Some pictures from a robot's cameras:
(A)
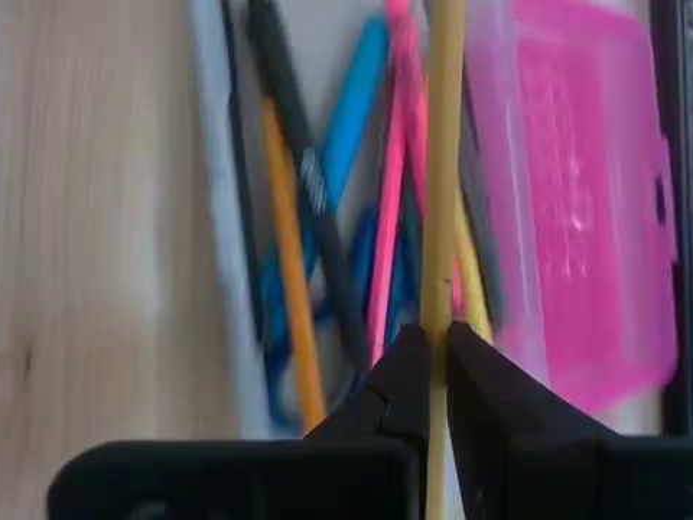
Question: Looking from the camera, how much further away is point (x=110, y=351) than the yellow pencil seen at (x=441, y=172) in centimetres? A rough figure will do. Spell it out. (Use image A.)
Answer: Six centimetres.

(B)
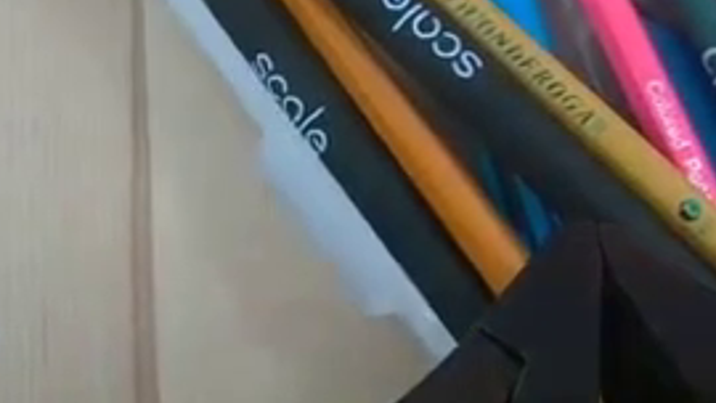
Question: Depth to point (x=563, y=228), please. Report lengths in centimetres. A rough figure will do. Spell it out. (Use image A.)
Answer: Twenty-seven centimetres.

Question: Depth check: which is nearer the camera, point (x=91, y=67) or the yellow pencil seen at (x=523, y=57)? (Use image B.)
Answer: The yellow pencil seen at (x=523, y=57).

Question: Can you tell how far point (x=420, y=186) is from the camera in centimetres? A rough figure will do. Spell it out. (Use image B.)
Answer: Thirteen centimetres.

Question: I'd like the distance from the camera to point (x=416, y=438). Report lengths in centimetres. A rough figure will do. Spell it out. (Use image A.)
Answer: Six centimetres.

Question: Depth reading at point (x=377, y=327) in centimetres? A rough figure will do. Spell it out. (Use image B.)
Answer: Fourteen centimetres.

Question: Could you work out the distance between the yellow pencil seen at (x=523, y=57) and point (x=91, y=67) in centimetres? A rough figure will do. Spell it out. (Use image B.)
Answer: Seven centimetres.

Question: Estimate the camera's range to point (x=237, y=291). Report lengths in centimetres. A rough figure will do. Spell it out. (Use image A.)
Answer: Thirteen centimetres.

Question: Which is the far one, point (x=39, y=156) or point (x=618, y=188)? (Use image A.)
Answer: Point (x=618, y=188).

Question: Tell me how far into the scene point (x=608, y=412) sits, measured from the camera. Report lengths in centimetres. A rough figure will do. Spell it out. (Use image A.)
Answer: Thirty centimetres.

